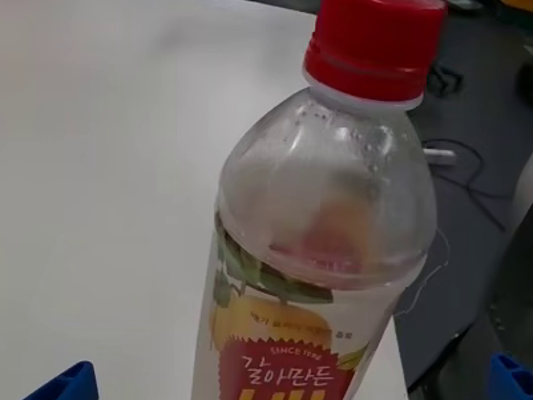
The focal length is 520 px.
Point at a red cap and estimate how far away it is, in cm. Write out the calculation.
Pixel: (378, 39)
Edges: (317, 21), (433, 56)
Span in pixels = √((433 - 317)² + (56 - 21)²) = 121 px
True span ≈ 2.9 cm
Distance = focal length · true span / span in pixels = 520 · 2.9 / 121 = 12.5 cm
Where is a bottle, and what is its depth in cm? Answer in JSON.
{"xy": [315, 227], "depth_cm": 13.4}
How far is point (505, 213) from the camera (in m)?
2.139
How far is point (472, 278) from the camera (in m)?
1.767
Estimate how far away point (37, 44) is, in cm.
55.7
